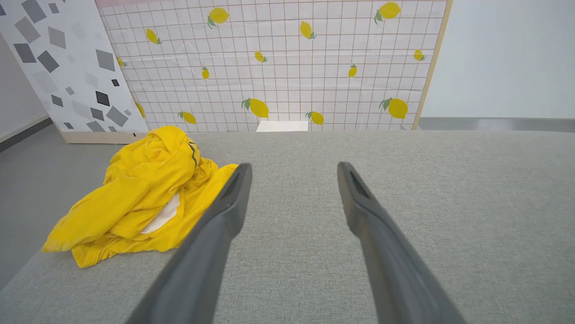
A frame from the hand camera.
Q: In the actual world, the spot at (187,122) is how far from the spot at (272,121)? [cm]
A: 40.4
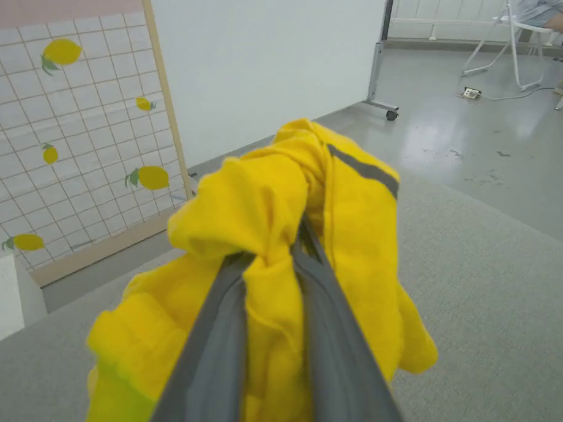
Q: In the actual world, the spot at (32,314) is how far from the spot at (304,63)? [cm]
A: 122.1
